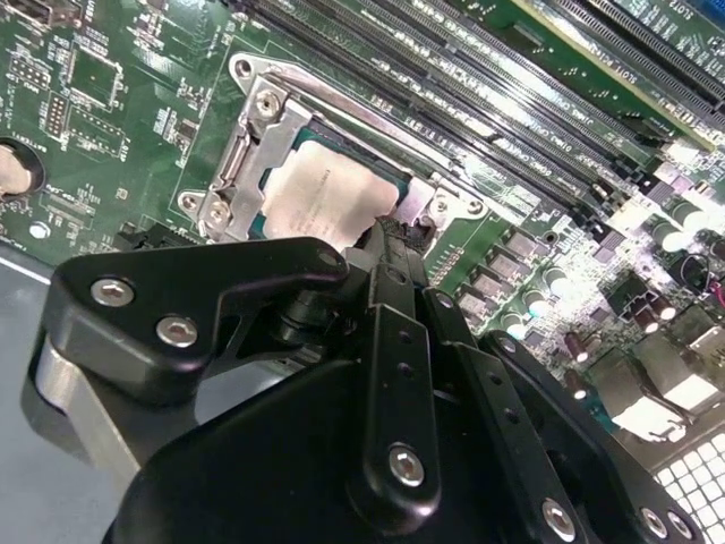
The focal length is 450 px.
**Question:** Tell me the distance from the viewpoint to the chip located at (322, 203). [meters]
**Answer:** 0.162m

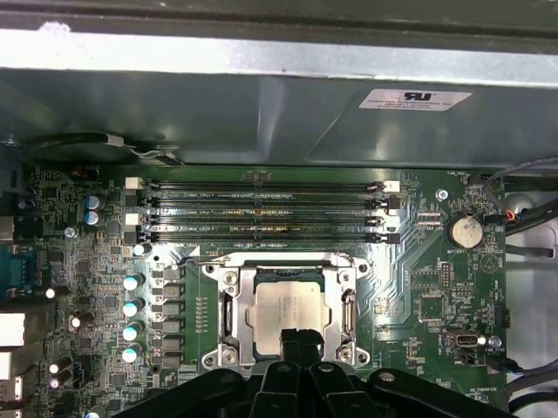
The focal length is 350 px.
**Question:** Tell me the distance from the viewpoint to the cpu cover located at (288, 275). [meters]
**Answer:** 0.207m

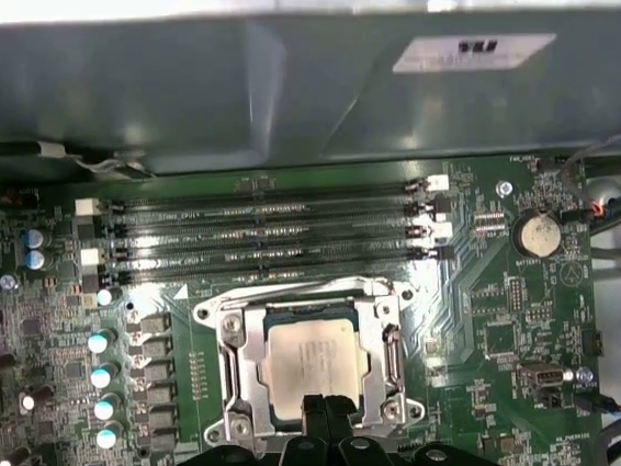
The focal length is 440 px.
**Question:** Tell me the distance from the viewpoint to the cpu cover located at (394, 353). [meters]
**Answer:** 0.197m

